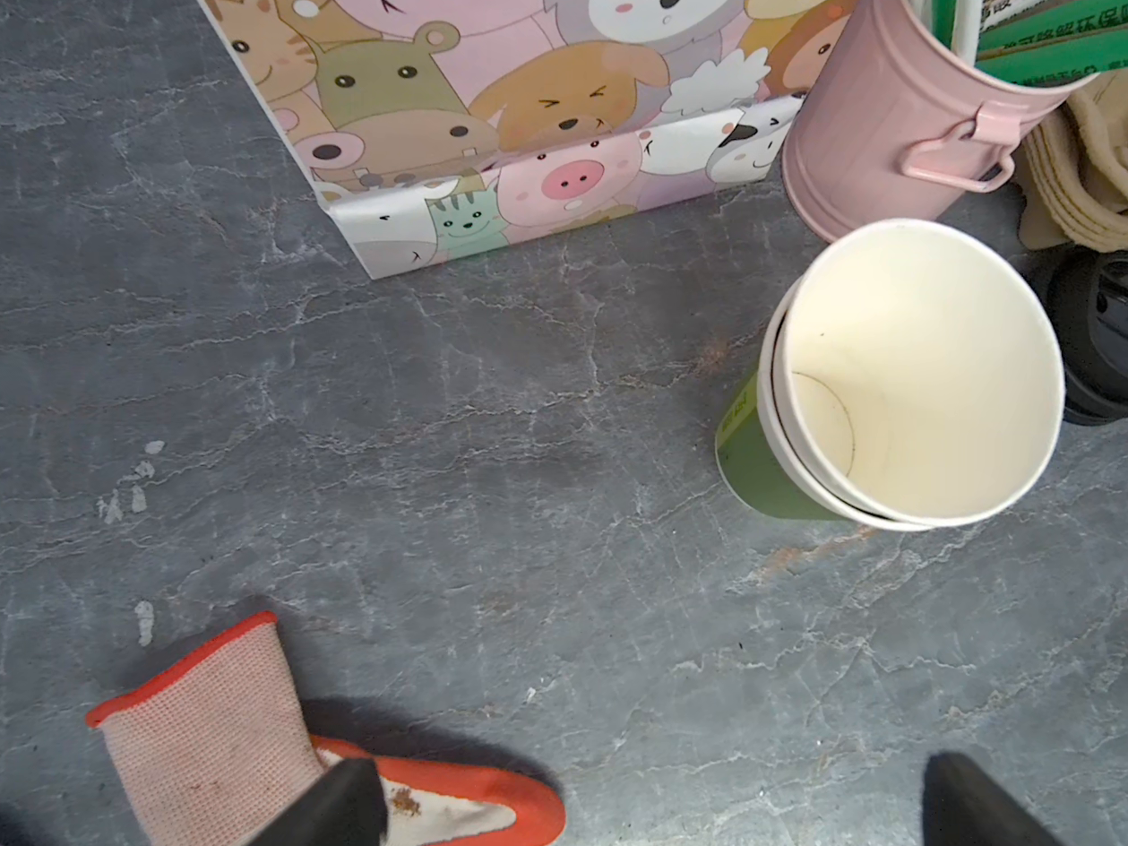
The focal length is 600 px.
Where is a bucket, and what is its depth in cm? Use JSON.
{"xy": [908, 133], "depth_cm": 24.8}
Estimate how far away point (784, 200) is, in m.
0.325
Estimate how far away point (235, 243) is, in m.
0.280
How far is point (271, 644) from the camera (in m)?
0.238
